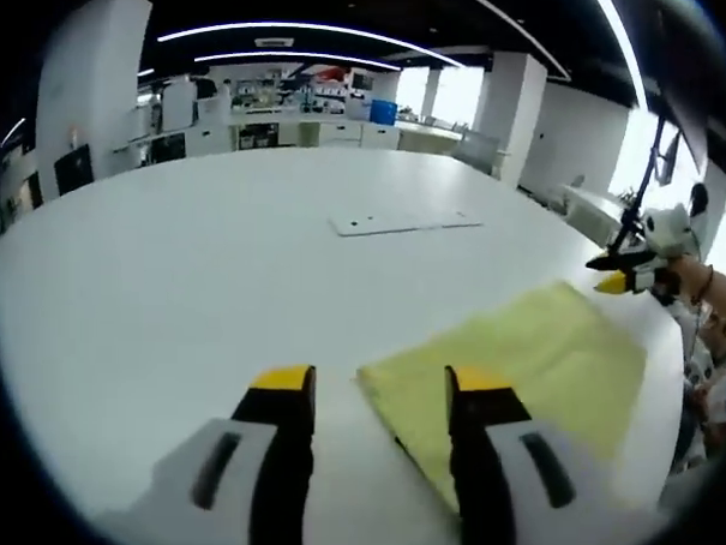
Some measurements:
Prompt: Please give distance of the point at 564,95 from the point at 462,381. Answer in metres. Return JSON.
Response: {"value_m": 5.77}

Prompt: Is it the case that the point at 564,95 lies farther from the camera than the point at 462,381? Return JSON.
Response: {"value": true}

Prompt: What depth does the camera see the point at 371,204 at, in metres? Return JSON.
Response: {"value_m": 0.45}

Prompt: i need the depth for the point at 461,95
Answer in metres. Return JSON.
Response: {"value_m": 4.50}

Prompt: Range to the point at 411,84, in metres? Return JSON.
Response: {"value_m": 5.51}

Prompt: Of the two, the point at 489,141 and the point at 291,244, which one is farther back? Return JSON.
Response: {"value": "point at 489,141"}

